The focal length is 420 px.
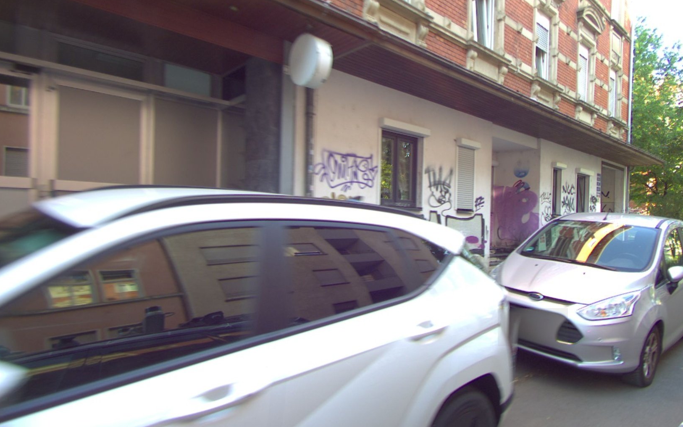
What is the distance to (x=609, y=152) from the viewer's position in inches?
522

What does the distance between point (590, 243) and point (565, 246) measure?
34 cm

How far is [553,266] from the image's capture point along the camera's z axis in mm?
4339

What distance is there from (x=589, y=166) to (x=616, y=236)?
8.31 metres

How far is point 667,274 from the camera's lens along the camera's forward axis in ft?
13.6

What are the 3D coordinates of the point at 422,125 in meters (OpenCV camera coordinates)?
(1.48, -1.54, 7.50)

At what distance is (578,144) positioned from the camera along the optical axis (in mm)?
11962

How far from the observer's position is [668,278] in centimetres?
407

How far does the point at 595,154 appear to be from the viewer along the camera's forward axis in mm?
13198

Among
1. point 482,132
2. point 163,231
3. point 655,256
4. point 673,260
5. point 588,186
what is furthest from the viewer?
point 588,186

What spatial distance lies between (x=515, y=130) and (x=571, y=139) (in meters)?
2.43

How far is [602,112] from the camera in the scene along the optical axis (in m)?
13.5

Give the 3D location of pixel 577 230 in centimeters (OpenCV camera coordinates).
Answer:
(327, 23, 562)

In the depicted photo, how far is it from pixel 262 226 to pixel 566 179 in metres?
12.3

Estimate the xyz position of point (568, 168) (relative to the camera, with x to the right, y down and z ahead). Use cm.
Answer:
(663, -126, 1183)

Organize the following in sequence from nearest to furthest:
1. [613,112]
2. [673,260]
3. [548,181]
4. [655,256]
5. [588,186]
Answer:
[655,256] < [673,260] < [548,181] < [588,186] < [613,112]

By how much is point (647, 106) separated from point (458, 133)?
18868 mm

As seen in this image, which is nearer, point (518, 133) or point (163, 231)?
point (163, 231)

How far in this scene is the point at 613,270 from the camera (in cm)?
405

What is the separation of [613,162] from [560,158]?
15.0ft

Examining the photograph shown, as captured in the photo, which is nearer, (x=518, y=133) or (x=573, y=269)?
(x=573, y=269)

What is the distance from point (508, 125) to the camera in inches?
382

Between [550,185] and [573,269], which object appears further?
[550,185]
